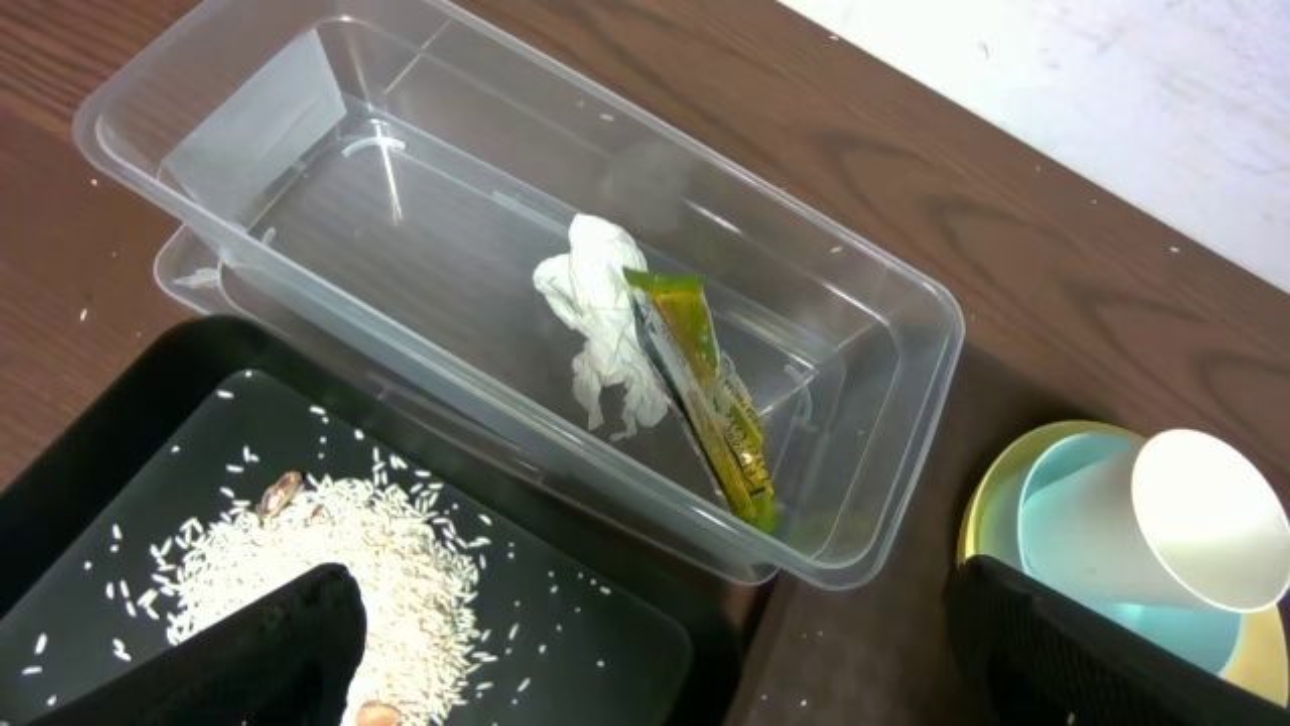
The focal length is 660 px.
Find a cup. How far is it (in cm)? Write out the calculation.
Pixel: (1157, 527)
Edges: (1151, 603), (1165, 432)
Size in pixels = √((1165 − 1151)² + (603 − 432)²) = 172 px
Physical size ≈ 7.3 cm
Depth = focal length × physical size ÷ size in pixels = 660 × 7.3 ÷ 172 = 28.0 cm
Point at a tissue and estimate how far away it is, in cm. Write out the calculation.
Pixel: (579, 283)
Edges: (572, 225), (644, 426)
Size in pixels = √((644 − 572)² + (426 − 225)²) = 214 px
Physical size ≈ 10.2 cm
Depth = focal length × physical size ÷ size in pixels = 660 × 10.2 ÷ 214 = 31.5 cm
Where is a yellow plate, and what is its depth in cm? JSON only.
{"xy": [1256, 672], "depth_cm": 33.7}
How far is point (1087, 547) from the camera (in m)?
0.292
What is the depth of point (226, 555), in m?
0.270
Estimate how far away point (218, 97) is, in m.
0.266
